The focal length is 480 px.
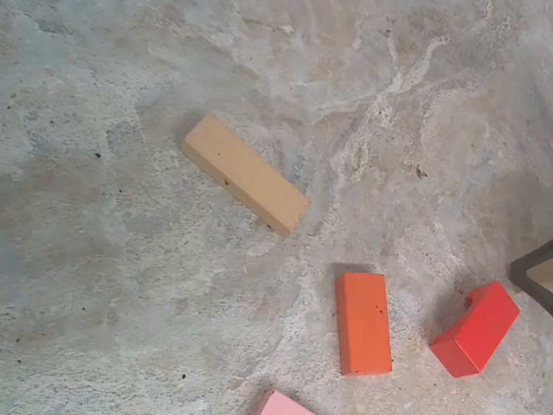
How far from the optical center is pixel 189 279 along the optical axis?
0.942ft

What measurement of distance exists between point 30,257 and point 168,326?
0.225 ft

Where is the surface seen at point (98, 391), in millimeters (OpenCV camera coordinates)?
(-86, 86, 253)

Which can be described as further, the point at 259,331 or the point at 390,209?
the point at 390,209

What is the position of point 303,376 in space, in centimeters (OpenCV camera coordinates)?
(1.6, 9.5, 28.2)

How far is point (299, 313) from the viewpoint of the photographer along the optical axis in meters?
0.297

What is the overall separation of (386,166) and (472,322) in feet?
0.414

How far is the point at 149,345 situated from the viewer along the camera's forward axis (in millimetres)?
267

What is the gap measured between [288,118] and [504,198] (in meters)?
0.190

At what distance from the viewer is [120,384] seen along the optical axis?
0.256m

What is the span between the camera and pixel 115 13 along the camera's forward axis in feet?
1.103

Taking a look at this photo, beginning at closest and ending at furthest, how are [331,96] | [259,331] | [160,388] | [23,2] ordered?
[160,388] → [259,331] → [23,2] → [331,96]

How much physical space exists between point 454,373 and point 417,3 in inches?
11.51

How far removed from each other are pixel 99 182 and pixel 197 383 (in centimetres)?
11.3

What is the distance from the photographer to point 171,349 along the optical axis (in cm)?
26.9

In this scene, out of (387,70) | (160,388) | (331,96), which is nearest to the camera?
(160,388)

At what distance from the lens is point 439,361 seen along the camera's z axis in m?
0.311

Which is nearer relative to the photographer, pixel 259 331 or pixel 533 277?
pixel 259 331

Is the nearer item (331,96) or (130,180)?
(130,180)

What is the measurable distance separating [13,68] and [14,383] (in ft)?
0.500

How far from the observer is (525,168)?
40.4cm

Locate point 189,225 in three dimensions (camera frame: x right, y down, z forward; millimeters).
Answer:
(-47, 12, 300)

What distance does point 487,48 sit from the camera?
44.1cm
